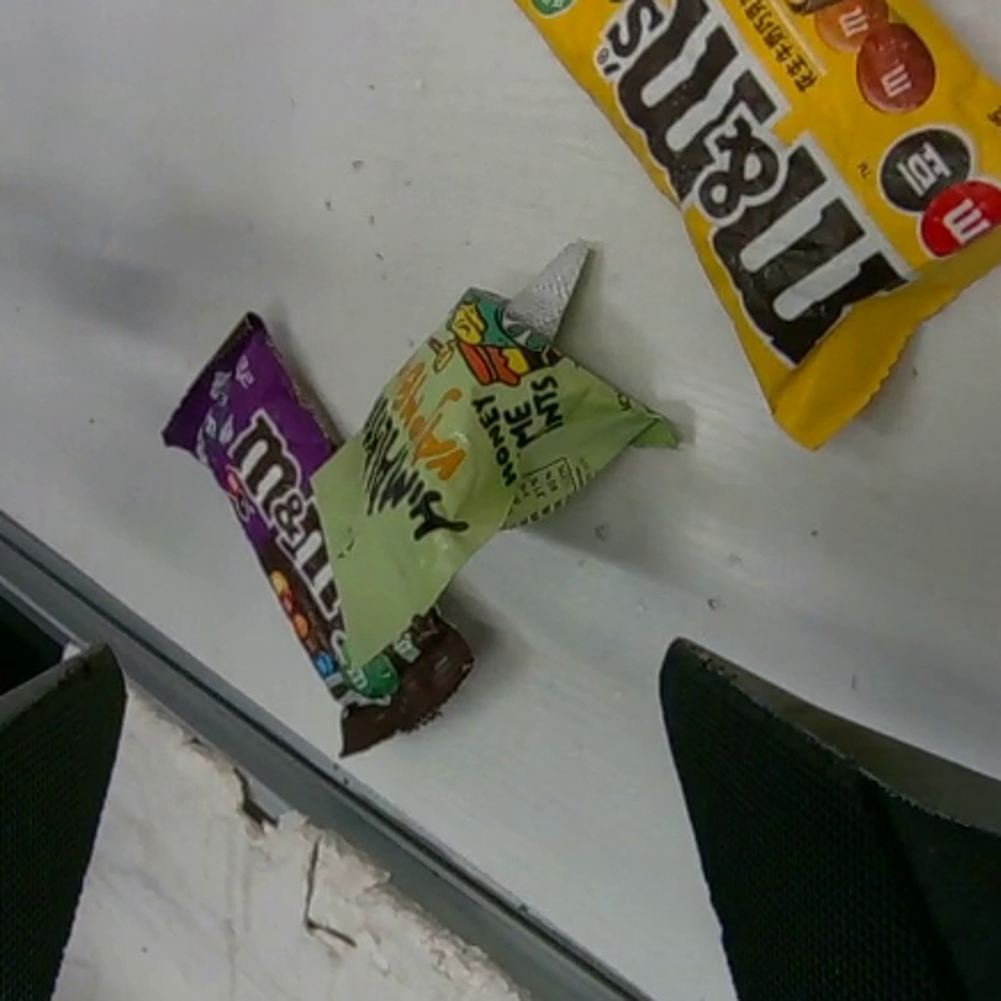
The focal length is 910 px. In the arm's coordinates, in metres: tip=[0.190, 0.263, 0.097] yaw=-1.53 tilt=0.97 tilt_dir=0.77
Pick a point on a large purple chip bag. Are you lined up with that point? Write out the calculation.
Large purple chip bag: at (242, 418)
Spot straight below the gripper: (659, 555)
Error right in the image: about -0.128 m
Error up in the image: about 0.026 m
Image right, in the arm's axes = (cos(yaw), sin(yaw)) = (cos(-1.53), sin(-1.53)) = (0.041, -0.999)
Image up, in the arm's axes = (-sin(yaw), cos(yaw)) = (0.999, 0.041)
Move = error right * image right + error up * image up = -0.128 * (0.041, -0.999) + 0.026 * (0.999, 0.041) = (0.021, 0.129) m
Goal = tip + move = (0.190, 0.263) + (0.021, 0.129) = (0.211, 0.392) m
Distance to move = sqrt(0.021^2 + 0.129^2) = 0.131 m
Lined up (within 0.02 m)? 0.131 >= 0.02, so no
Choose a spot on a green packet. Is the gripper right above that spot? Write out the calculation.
Green packet: at (492, 425)
Spot straight below the gripper: (659, 555)
Error right in the image: about -0.022 m
Error up in the image: about 0.031 m
Image right, in the arm's axes = (cos(yaw), sin(yaw)) = (cos(-1.53), sin(-1.53)) = (0.041, -0.999)
Image up, in the arm's axes = (-sin(yaw), cos(yaw)) = (0.999, 0.041)
Move = error right * image right + error up * image up = -0.022 * (0.041, -0.999) + 0.031 * (0.999, 0.041) = (0.030, 0.023) m
Goal = tip + move = (0.190, 0.263) + (0.030, 0.023) = (0.220, 0.286) m
Distance to move = sqrt(0.030^2 + 0.023^2) = 0.038 m
Lined up (within 0.02 m)? 0.038 >= 0.02, so no
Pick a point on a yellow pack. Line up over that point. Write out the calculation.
Yellow pack: at (850, 173)
Spot straight below the gripper: (659, 555)
Error right in the image: about 0.043 m
Error up in the image: about 0.077 m
Image right, in the arm's axes = (cos(yaw), sin(yaw)) = (cos(-1.53), sin(-1.53)) = (0.041, -0.999)
Image up, in the arm's axes = (-sin(yaw), cos(yaw)) = (0.999, 0.041)
Move = error right * image right + error up * image up = 0.043 * (0.041, -0.999) + 0.077 * (0.999, 0.041) = (0.079, -0.040) m
Goal = tip + move = (0.190, 0.263) + (0.079, -0.040) = (0.269, 0.223) m
Distance to move = sqrt(0.079^2 + (-0.040)^2) = 0.089 m
Lined up before moving (within 0.02 m)? 0.089 >= 0.02, so no
